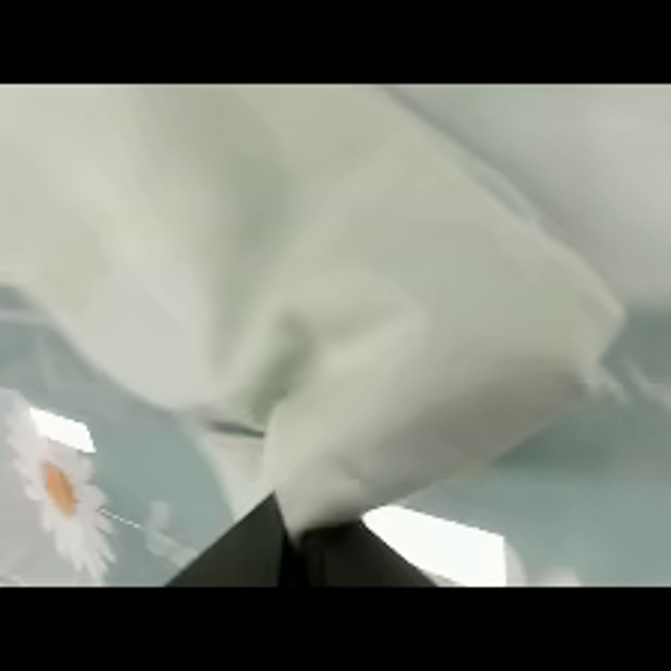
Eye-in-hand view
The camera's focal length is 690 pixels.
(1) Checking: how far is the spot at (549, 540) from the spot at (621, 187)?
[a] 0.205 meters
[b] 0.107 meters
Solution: [b]
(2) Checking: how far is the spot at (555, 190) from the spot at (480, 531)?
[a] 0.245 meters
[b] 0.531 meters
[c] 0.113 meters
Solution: [c]
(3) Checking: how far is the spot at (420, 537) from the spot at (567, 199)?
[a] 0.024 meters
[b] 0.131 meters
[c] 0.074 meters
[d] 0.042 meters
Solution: [b]
